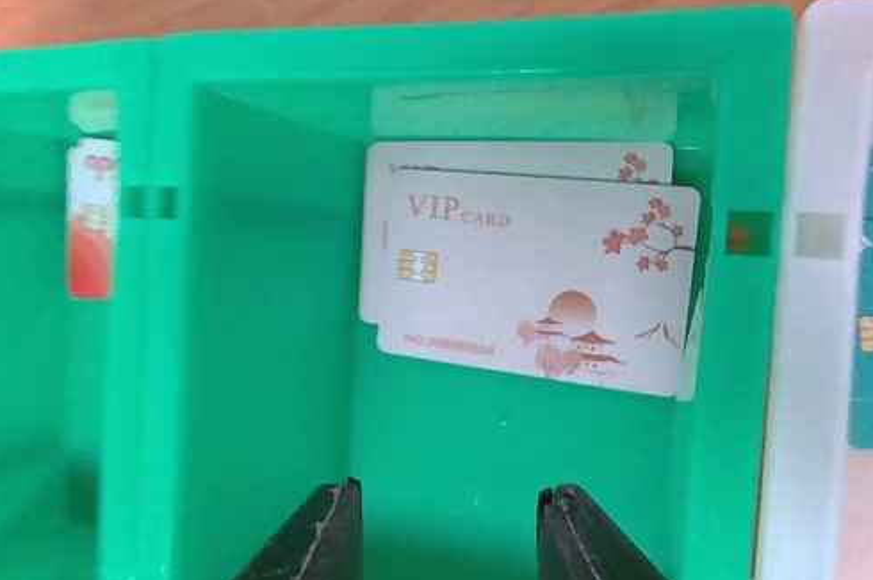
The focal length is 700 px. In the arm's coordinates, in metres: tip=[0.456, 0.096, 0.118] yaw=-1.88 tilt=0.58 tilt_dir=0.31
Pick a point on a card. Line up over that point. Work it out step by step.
Card: at (526, 276)
Where the gripper would land: (584, 400)
Offset right in the image ≈ -0.015 m
Offset up in the image ≈ 0.033 m
Image right, in the arm's axes = (cos(yaw), sin(yaw)) = (cos(-1.88), sin(-1.88)) = (-0.304, -0.953)
Image up, in the arm's axes = (-sin(yaw), cos(yaw)) = (0.953, -0.304)
Move = offset right × image right + offset up × image up = -0.015 × (-0.304, -0.953) + 0.033 × (0.953, -0.304) = (0.036, 0.004) m
Target = tip + move = (0.456, 0.096) + (0.036, 0.004) = (0.492, 0.100) m
Distance to move = √(0.036² + 0.004²) = 0.036 m
Lined up to begin with (within 0.02 m)? 0.036 ≥ 0.02, so no
